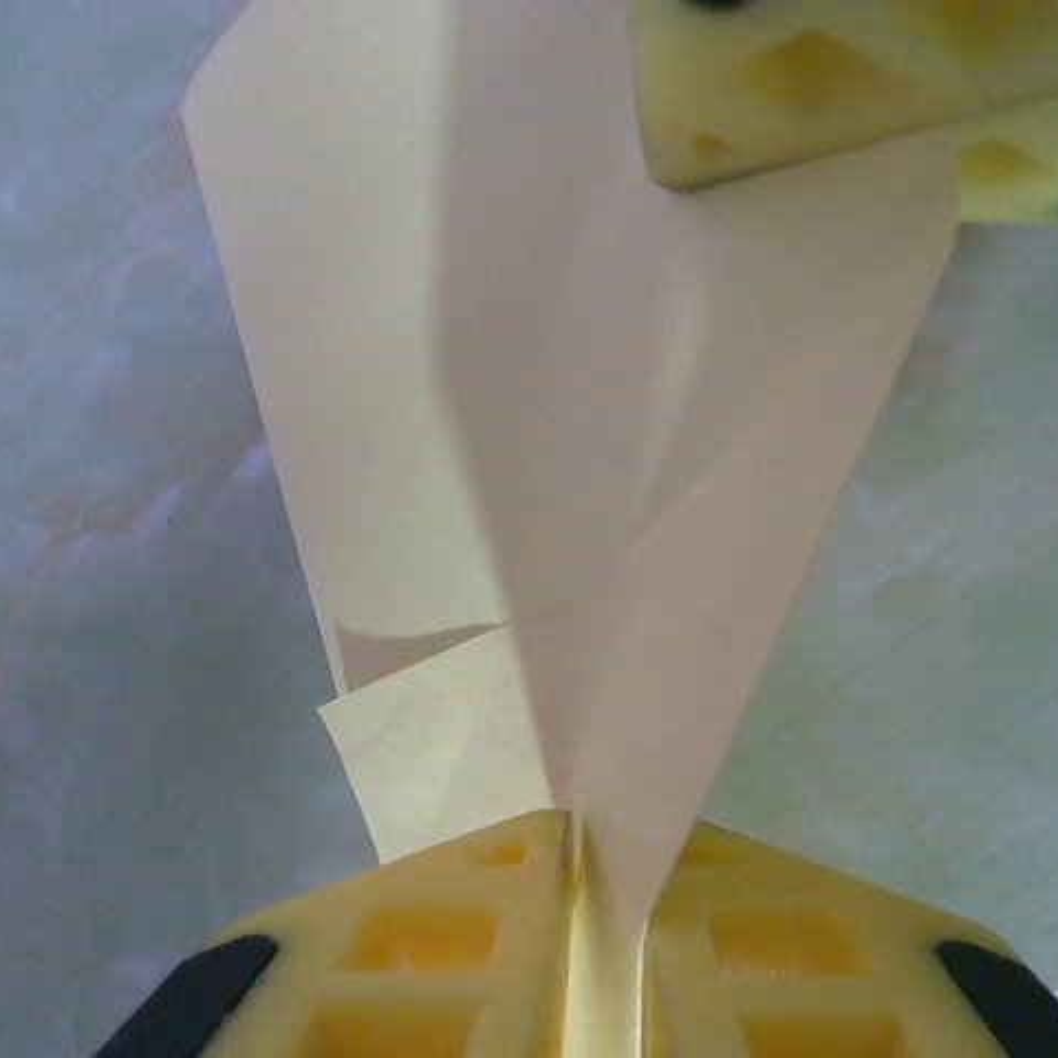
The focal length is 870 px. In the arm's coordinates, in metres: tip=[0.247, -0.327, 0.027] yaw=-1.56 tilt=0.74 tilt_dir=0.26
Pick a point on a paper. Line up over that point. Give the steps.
Paper: at (569, 395)
Going straight down, the gripper lands at: (618, 791)
Error right in the image ≈ -0.007 m
Error up in the image ≈ 0.051 m
Image right, in the arm's axes = (cos(yaw), sin(yaw)) = (cos(-1.56), sin(-1.56)) = (0.011, -1.000)
Image up, in the arm's axes = (-sin(yaw), cos(yaw)) = (1.000, 0.011)
Move = error right × image right + error up × image up = -0.007 × (0.011, -1.000) + 0.051 × (1.000, 0.011) = (0.051, 0.008) m
Target = tip + move = (0.247, -0.327) + (0.051, 0.008) = (0.298, -0.319) m
Distance to move = √(0.051² + 0.008²) = 0.052 m
Lined up already (within 0.02 m)? 0.052 ≥ 0.02, so no
